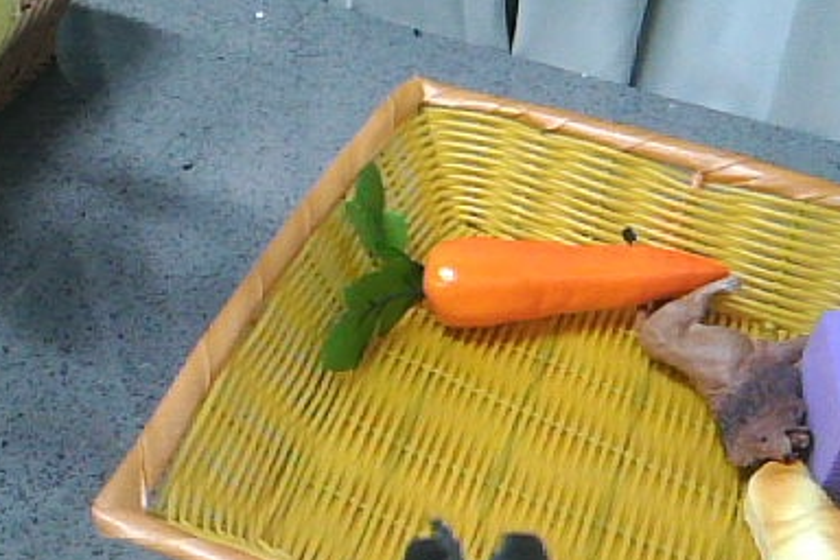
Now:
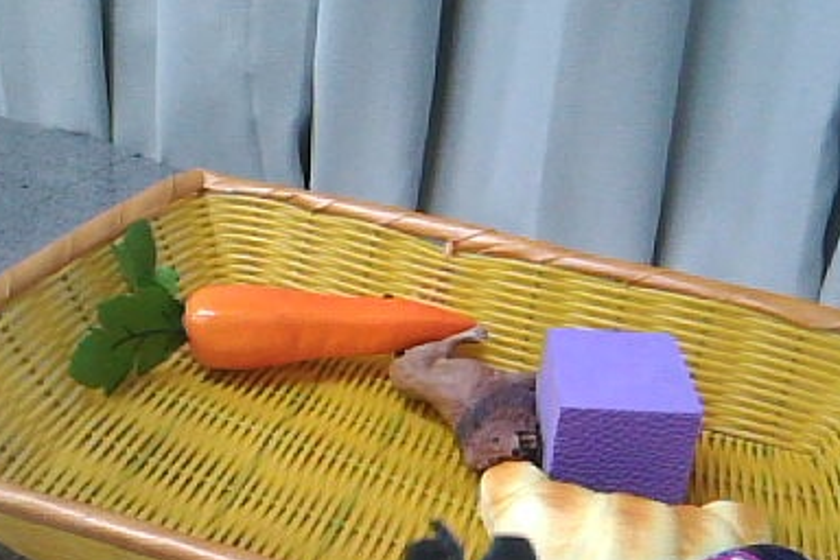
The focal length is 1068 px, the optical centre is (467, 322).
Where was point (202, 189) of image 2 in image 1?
[422, 103]
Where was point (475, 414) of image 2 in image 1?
[739, 405]
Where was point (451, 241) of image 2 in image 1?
[700, 172]
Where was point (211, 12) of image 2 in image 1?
out of view
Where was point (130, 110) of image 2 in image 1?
out of view
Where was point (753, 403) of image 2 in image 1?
out of view
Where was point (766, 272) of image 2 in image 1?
out of view
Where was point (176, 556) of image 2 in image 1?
out of view
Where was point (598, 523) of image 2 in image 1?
out of view
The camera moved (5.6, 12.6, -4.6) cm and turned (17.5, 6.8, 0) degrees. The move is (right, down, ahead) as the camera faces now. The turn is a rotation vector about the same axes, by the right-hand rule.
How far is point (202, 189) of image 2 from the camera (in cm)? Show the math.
In image 1: (422, 103)
Lens distortion: small
Corrected for the turn = (422, 103) rotated by (-17.5, -6.8, 0) degrees = (294, 432)
Disparity in y = 432 − 189 = 243 px
Pixels from centre = 432 − 322 = 110 px
Depth = (focal length × move down − pixels from centre × move ahead) / disparity = (1068 × 12.6 − 110 × (-4.6)) / 243 = (13456.8 − (-506)) / 243 = 13962.8 / 243 = 57.5 cm
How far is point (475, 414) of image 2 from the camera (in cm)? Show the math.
In image 1: (739, 405)
Lens distortion: small
Corrected for the turn = (739, 405) rotated by (-17.5, -6.8, 0) degrees = (621, 746)
Disparity in y = 746 − 414 = 332 px
Pixels from centre = 746 − 322 = 424 px
Depth = (focal length × move down − pixels from centre × move ahead) / disparity = (1068 × 12.6 − 424 × (-4.6)) / 332 = (13456.8 − (-1950.4)) / 332 = 15407.2 / 332 = 46.4 cm
